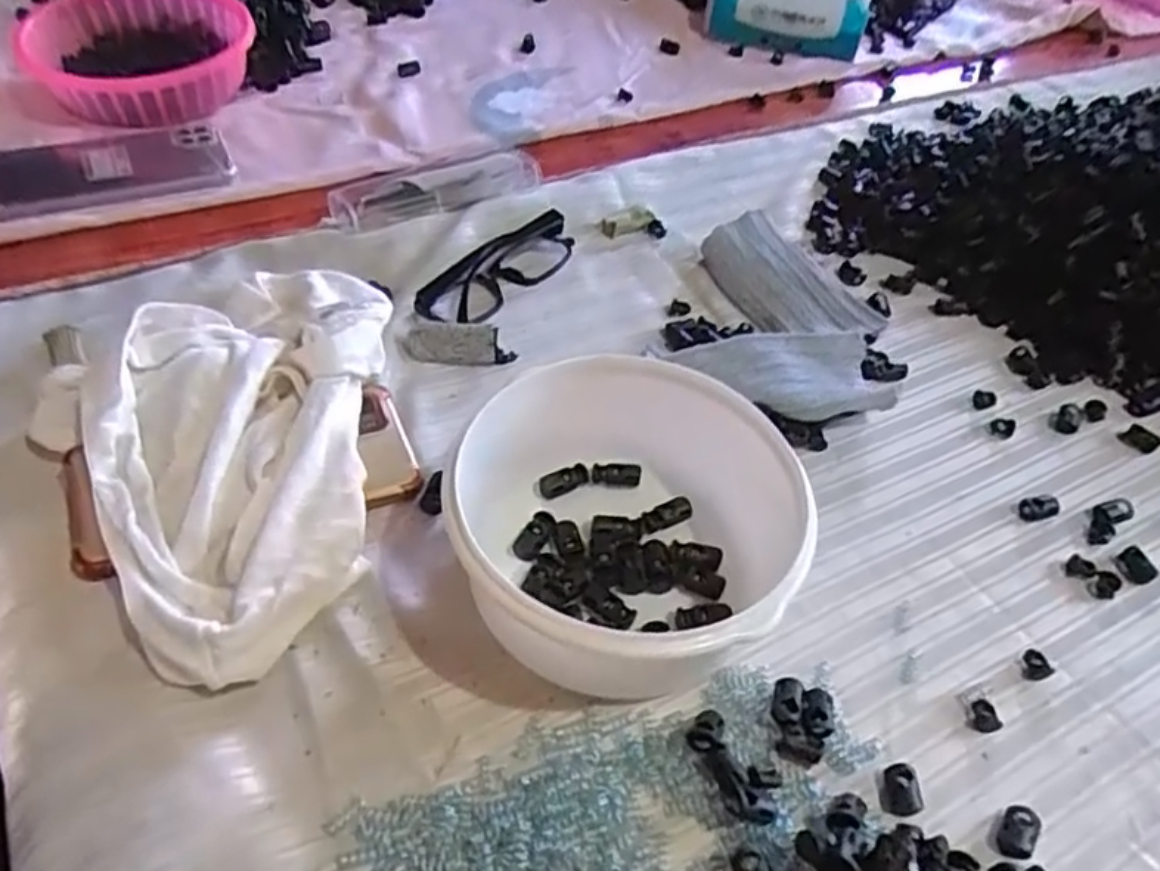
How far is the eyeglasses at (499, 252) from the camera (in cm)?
58.9
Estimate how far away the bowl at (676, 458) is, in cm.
40.2
